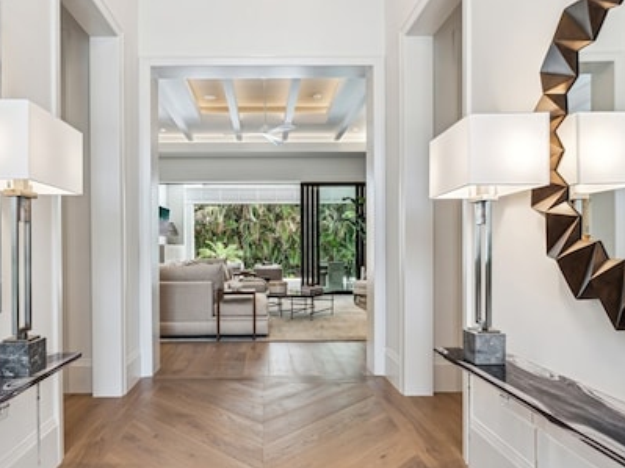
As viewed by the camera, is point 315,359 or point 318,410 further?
point 315,359

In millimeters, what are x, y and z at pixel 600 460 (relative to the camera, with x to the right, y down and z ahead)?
(927, 741, 1701)

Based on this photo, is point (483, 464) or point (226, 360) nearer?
point (483, 464)

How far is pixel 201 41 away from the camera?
431cm

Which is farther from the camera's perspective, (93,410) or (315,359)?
(315,359)

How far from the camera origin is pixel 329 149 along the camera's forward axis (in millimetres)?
10190

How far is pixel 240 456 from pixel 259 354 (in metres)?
2.47

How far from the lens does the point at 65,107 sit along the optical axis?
3934 mm

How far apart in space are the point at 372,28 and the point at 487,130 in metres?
2.95

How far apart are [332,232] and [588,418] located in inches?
386

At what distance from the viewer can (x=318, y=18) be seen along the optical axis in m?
4.42

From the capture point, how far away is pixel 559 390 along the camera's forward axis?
1.71 m

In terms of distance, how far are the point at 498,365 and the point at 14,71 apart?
2.40 metres

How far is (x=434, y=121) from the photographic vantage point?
422cm

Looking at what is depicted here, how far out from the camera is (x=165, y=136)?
31.4 feet

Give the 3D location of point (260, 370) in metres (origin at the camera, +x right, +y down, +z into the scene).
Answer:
(-0.48, 1.24, 4.46)

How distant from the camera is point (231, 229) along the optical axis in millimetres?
12098

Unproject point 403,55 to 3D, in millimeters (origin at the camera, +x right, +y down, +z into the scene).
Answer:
(664, -1337, 3912)

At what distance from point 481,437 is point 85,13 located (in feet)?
11.5

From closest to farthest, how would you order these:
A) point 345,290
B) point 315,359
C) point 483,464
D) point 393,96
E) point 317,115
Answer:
point 483,464 < point 393,96 < point 315,359 < point 317,115 < point 345,290

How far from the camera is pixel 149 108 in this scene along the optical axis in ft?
13.9

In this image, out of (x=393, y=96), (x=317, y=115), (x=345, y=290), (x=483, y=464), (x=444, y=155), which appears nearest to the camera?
(x=444, y=155)

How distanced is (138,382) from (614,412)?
347cm
